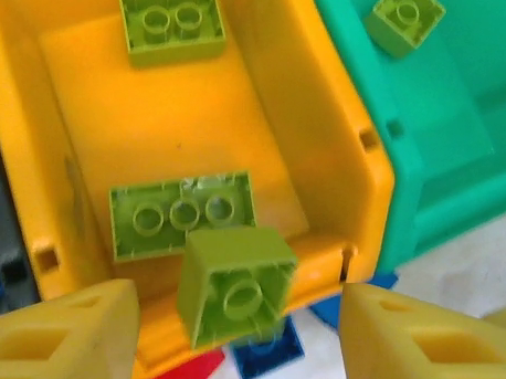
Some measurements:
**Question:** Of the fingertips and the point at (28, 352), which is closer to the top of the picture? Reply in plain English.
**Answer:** The fingertips are closer to the top edge than the point at (28, 352).

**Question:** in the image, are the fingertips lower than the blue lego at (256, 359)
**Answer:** No.

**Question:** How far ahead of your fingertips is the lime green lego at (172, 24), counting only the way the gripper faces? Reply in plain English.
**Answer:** Around 15.4 cm to go.

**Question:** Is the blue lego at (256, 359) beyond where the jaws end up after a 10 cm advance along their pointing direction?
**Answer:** no

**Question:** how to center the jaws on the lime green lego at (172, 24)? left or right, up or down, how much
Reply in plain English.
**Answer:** Adjust 3.4 cm to the left and 3.0 cm up.

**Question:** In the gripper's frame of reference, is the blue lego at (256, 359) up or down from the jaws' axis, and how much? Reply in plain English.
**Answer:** About 10.4 cm down.

